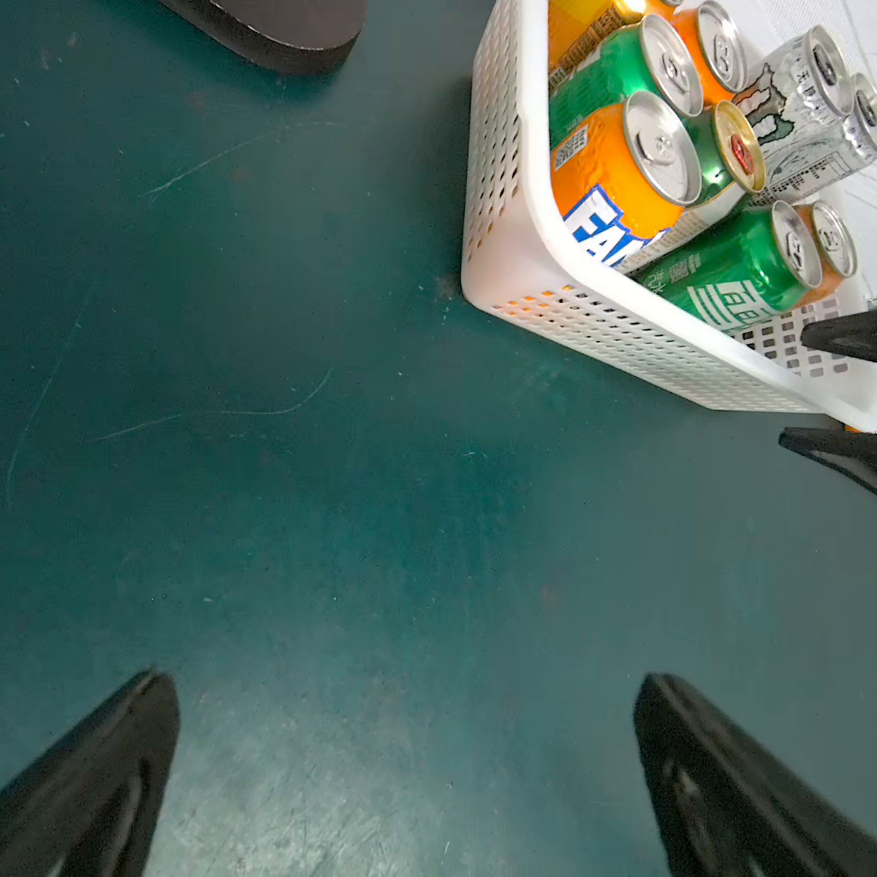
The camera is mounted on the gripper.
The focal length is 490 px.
the white basket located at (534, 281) approach depth from the fingertips:
0.19 m
lateral and vertical gripper move to the orange can located at (627, 172):
right 0.10 m / up 0.08 m
L/R of the green can located at (739, 275) w.r.t. gripper:
right
